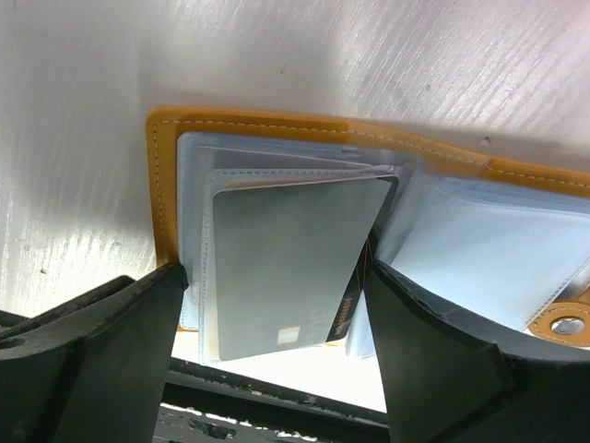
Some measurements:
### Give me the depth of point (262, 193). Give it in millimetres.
121 mm

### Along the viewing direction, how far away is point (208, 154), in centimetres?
11.5 cm

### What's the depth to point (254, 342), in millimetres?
163 mm

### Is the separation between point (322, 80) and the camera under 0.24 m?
Yes

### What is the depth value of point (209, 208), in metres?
0.121 m

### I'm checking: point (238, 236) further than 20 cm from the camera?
No

